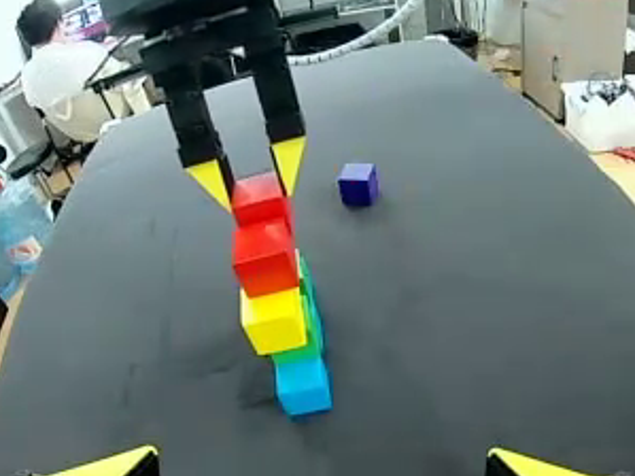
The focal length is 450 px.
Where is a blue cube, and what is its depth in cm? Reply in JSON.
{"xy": [302, 379], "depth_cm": 28.0}
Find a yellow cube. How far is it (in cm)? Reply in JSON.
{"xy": [272, 319], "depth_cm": 24.4}
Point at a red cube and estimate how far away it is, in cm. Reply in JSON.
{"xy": [264, 245], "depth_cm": 24.1}
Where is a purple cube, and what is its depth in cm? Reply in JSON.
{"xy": [357, 181], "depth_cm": 41.6}
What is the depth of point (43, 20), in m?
1.374
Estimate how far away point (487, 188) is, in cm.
42.0
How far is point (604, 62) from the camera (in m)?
1.609
